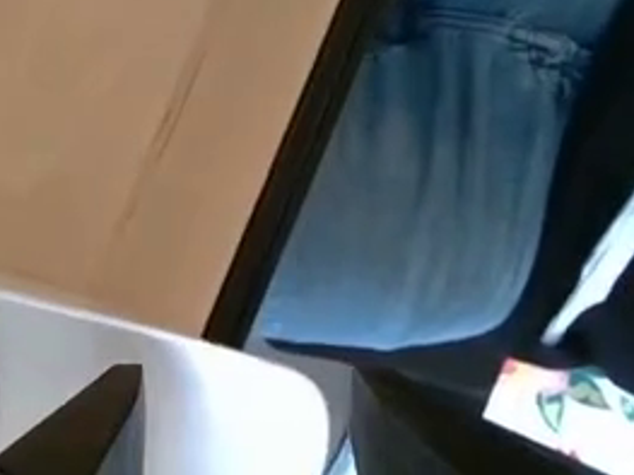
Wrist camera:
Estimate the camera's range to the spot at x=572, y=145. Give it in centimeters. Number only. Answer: 54.3
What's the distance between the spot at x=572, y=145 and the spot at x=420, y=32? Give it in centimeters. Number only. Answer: 12.9
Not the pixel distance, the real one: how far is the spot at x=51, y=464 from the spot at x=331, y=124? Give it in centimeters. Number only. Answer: 22.8
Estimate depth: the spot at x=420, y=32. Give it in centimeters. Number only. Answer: 49.8
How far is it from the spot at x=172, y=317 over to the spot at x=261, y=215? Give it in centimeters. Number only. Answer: 4.8
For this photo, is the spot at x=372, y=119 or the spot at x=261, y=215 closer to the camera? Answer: spot at x=261, y=215
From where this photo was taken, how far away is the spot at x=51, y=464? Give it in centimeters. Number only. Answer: 6.9
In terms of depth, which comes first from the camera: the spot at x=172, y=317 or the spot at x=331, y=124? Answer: spot at x=172, y=317
